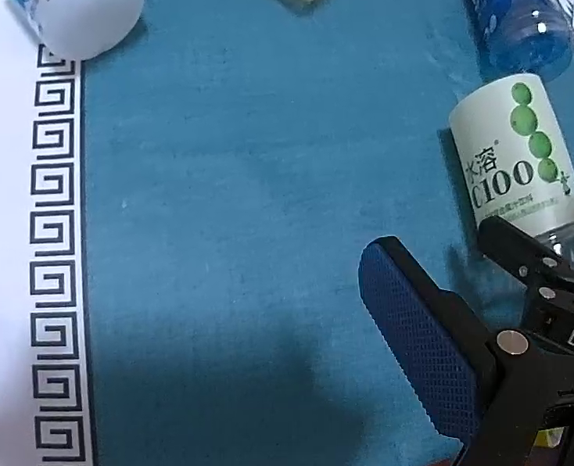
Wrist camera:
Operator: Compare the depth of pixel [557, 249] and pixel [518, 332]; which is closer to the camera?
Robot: pixel [518, 332]
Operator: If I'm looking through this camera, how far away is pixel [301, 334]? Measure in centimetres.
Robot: 23.0 cm
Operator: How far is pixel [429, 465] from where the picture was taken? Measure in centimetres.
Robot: 22.8 cm
